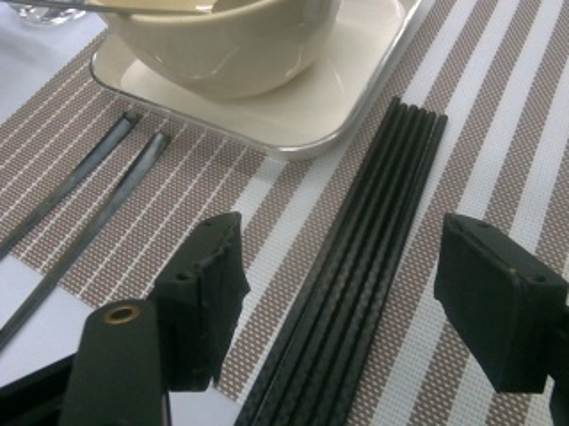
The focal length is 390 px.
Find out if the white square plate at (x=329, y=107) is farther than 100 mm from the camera yes
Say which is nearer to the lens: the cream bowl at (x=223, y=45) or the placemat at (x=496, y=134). cream bowl
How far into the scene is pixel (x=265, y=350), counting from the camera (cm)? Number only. 14.8
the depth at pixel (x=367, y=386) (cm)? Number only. 13.7
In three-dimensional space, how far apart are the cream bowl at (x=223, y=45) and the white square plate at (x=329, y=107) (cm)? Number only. 6.9
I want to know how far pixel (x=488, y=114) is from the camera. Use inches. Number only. 7.3
